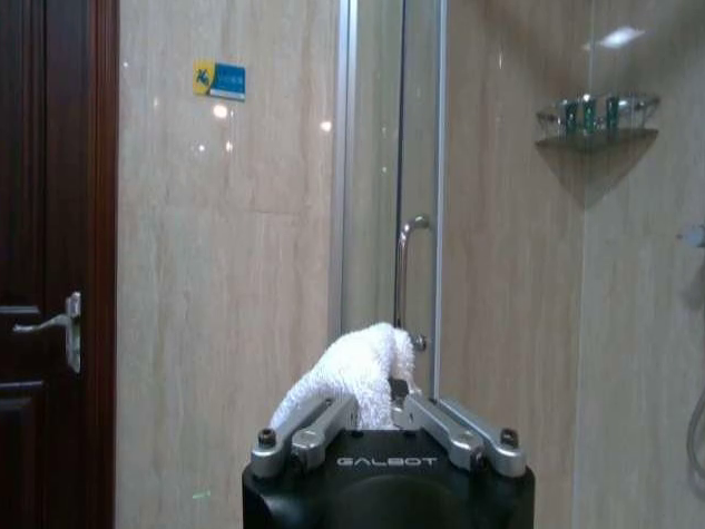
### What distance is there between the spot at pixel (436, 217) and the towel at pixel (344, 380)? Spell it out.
forty-three centimetres

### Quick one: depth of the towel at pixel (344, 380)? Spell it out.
eighteen centimetres

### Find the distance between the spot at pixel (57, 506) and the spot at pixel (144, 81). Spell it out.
eighty-two centimetres

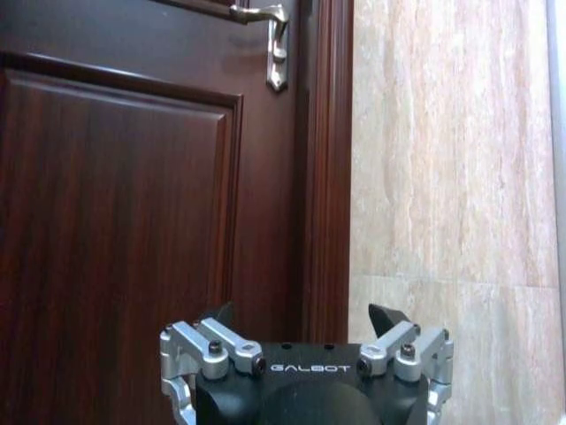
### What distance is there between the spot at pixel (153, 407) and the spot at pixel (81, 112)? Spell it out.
forty-two centimetres

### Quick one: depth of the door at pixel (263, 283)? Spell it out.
fifty-seven centimetres

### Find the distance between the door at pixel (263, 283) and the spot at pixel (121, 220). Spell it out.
twenty-eight centimetres

